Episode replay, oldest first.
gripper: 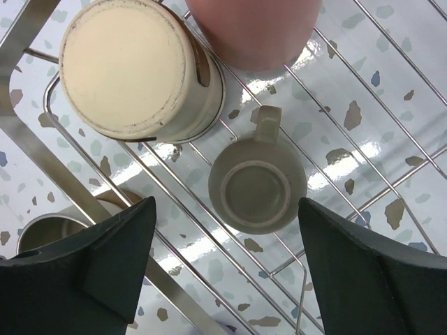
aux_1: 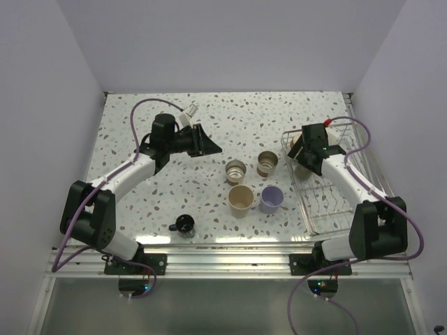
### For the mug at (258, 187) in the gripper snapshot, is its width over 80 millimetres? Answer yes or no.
No

